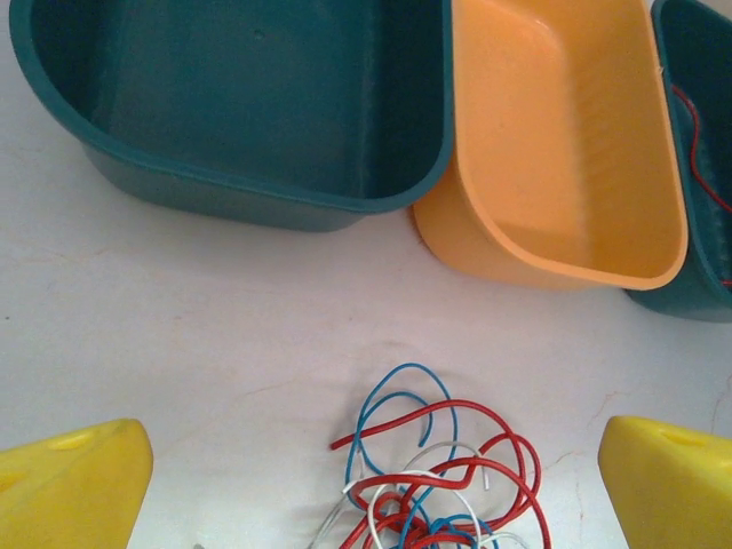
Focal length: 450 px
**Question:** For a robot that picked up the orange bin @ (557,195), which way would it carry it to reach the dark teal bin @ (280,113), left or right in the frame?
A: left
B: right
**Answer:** A: left

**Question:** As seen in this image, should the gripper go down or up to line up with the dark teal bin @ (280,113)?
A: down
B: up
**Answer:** B: up

